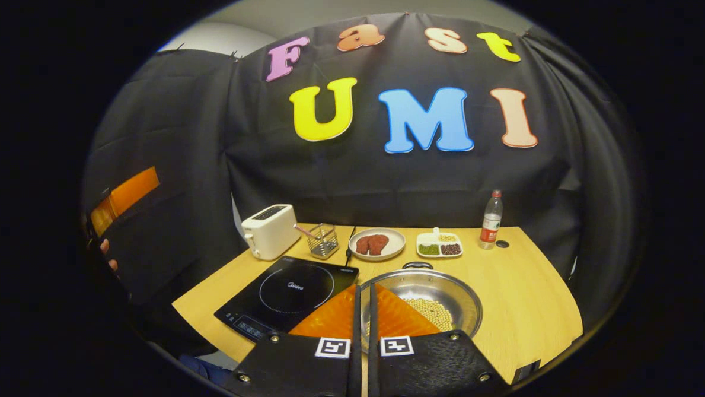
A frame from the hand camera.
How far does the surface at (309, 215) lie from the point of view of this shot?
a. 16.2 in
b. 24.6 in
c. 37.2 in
c
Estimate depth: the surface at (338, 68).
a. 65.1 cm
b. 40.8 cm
a
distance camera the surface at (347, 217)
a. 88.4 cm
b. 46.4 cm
a
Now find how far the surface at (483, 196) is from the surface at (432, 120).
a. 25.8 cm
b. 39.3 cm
b
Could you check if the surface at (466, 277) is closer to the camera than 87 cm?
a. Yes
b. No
a
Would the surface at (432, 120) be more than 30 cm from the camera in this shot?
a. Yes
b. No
a
